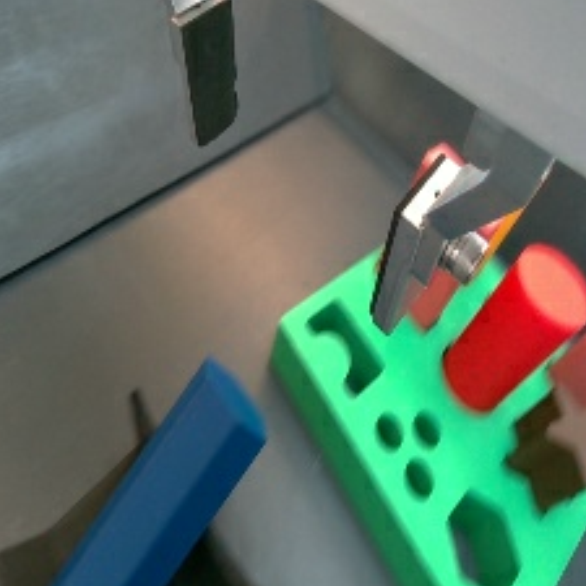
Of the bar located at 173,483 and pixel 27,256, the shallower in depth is the bar located at 173,483.
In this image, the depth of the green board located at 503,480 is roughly 317 mm.
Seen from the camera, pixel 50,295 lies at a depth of 352 mm.
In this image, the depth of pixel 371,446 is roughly 305 mm.
